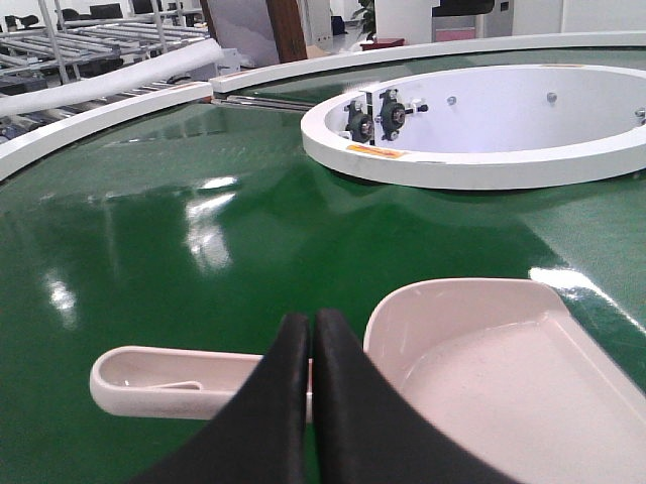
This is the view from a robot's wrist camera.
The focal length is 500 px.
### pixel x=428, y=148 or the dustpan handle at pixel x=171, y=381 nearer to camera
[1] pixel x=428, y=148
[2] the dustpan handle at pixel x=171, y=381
[2]

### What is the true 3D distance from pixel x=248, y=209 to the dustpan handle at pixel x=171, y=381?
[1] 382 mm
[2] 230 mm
[1]

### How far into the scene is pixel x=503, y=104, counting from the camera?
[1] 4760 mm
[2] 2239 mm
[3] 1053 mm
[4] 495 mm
[3]

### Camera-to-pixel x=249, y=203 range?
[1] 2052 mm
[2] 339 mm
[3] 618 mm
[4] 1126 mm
[3]

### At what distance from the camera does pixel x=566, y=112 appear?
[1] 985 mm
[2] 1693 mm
[1]

